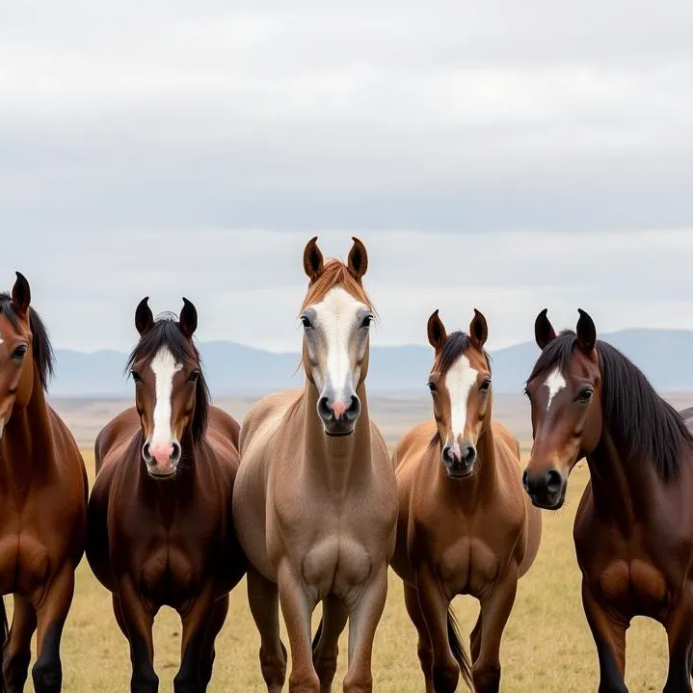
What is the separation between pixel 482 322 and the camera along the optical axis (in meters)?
16.7

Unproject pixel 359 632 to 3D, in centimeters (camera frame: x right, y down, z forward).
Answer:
(7, 163, 1556)

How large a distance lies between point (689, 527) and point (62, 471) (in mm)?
3776

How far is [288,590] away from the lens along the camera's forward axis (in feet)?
51.1

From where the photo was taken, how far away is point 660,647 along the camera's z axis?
28.3m

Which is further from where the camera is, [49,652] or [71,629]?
[71,629]

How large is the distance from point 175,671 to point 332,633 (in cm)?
895

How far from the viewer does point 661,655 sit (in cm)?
2741

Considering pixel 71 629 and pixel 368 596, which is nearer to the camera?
pixel 368 596

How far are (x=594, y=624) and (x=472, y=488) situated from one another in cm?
149

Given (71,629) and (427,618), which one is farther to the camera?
(71,629)

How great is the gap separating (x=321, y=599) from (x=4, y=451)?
84.2 inches

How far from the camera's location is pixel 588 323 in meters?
14.8

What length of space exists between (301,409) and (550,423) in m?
2.18

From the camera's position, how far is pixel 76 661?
89.1 ft

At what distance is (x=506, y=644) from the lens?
96.4 ft

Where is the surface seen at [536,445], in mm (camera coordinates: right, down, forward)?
(1000, 523, 14449)

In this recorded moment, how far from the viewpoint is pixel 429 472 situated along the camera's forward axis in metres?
17.5

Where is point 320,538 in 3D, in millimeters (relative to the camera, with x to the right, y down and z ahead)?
(-148, 1091, 15591)

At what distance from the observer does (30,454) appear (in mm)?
16041

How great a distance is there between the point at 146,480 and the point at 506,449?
374 cm
